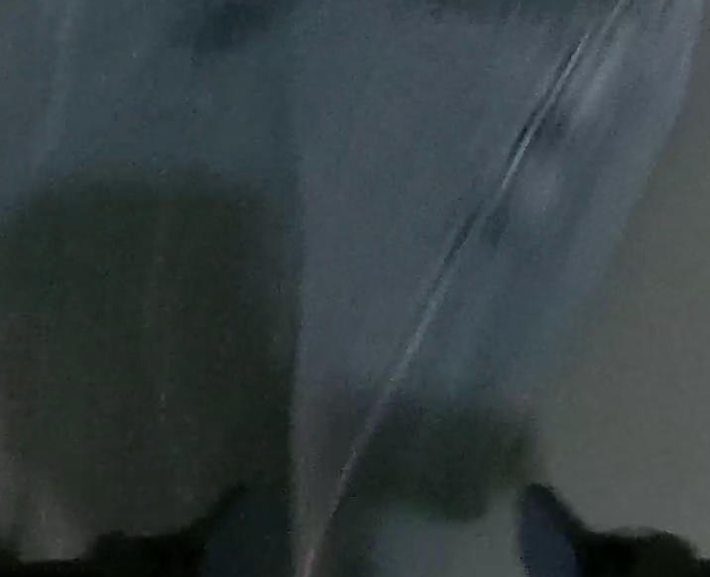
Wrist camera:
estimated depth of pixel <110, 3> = 36.2 centimetres
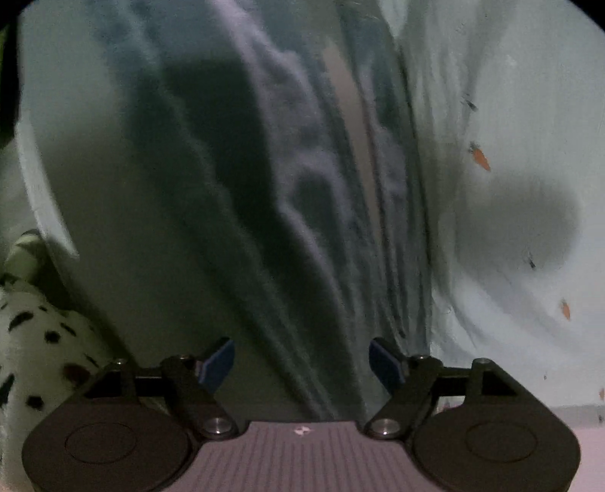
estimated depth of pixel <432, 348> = 87.7 centimetres
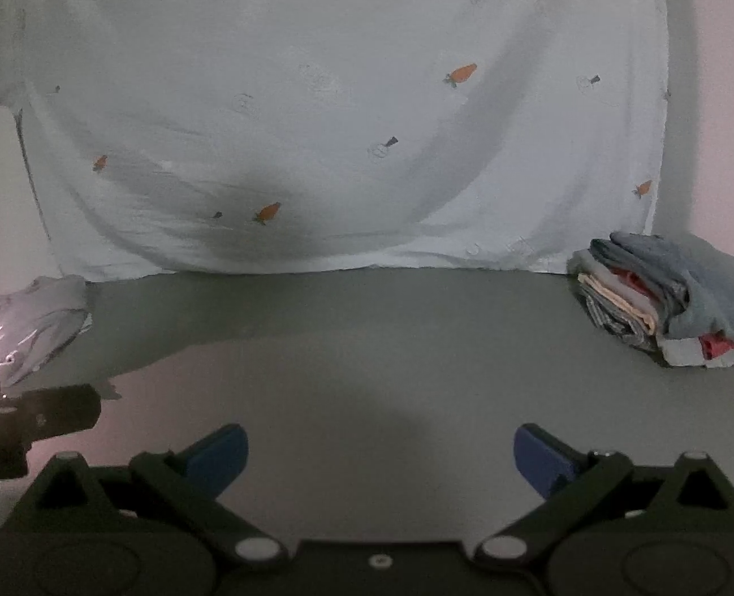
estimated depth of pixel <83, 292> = 80.4 centimetres
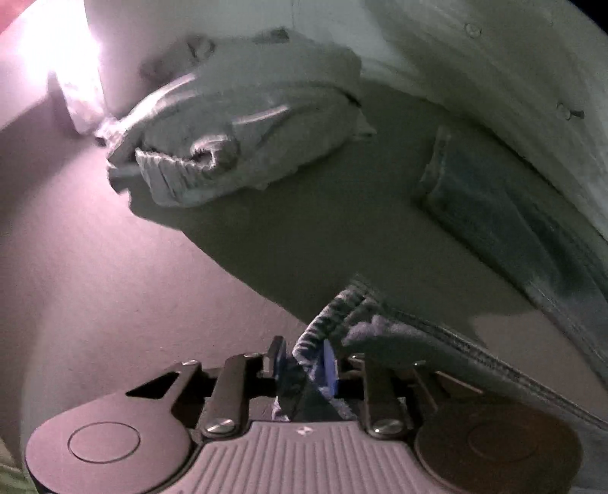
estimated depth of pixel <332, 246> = 22.3 centimetres
